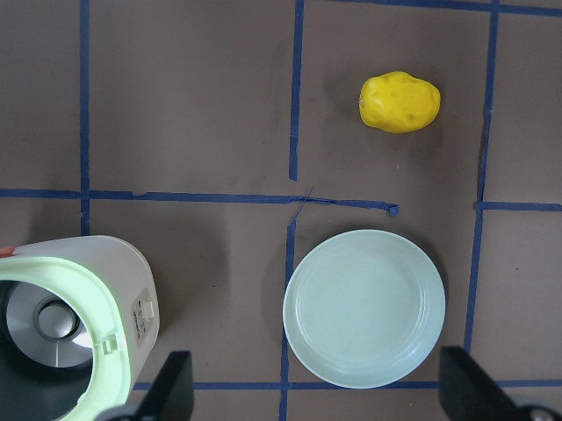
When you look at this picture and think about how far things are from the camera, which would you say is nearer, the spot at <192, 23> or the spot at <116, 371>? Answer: spot at <116, 371>
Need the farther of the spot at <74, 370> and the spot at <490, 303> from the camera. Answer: spot at <490, 303>
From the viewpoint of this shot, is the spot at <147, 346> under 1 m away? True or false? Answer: True.
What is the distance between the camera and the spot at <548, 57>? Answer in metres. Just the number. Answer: 0.492
